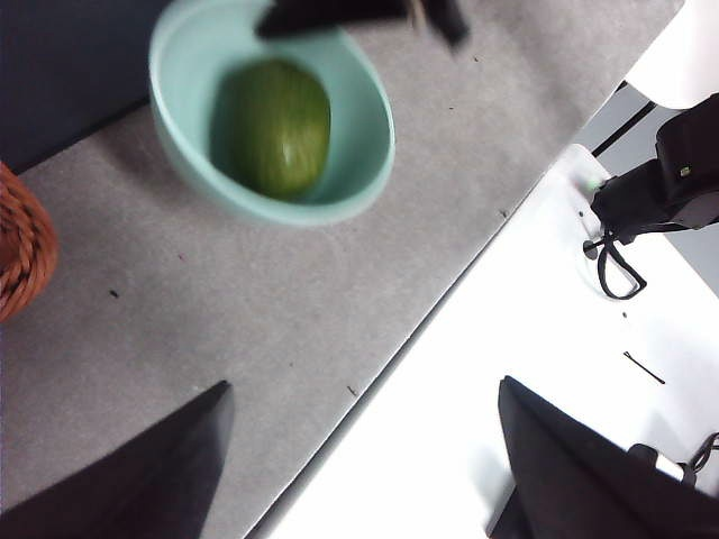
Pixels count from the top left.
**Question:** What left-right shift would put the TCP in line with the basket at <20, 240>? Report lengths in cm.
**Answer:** 15.8 cm left

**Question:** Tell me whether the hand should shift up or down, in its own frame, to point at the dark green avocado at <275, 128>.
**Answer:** Up

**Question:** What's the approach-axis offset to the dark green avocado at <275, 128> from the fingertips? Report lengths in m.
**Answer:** About 0.176 m

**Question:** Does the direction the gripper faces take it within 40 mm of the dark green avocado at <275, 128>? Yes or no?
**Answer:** No

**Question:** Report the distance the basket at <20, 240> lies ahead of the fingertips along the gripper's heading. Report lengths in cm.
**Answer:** About 11.7 cm

